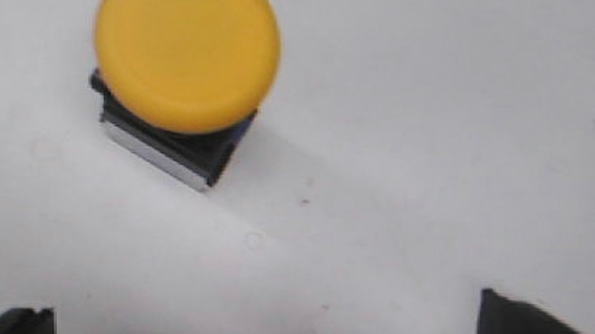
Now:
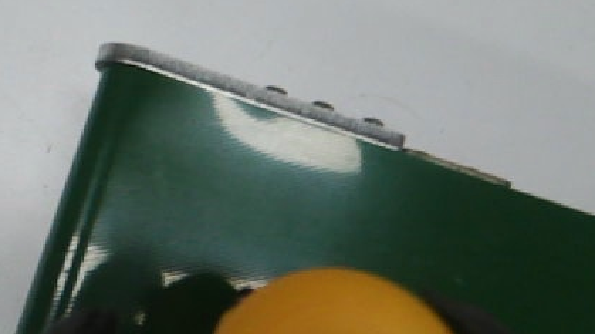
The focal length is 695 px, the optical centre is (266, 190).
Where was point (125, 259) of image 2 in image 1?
out of view
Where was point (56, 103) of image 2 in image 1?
[458, 288]
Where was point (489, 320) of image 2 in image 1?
on the gripper
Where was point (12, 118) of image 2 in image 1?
[413, 296]
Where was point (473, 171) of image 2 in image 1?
out of view
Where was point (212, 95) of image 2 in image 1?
out of view
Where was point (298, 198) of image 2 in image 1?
out of view
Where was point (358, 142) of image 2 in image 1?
out of view
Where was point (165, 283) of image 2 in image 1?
out of view
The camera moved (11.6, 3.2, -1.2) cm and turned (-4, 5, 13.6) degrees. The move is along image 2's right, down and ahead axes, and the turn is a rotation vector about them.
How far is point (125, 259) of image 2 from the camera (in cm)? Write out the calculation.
Same point in image 1: out of view, so can't triangulate
Depth ~ 16.6 cm
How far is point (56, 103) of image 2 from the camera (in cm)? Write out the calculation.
Same point in image 1: (458, 288)
Lens distortion: small
Without the rotation = (458, 288) rotated by (4, -5, -13.6) degrees = (405, 198)
Parallax in x = 405 - 56 = 349 px
Pixels from centre = 405 - 266 = 139 px
Depth = (focal length * move right - pixels from centre * move ahead) / parallax = (695 * 11.6 - 139 * (-1.2)) / 349 = (8062 - (-166.8)) / 349 = 8228.8 / 349 = 23.6 cm
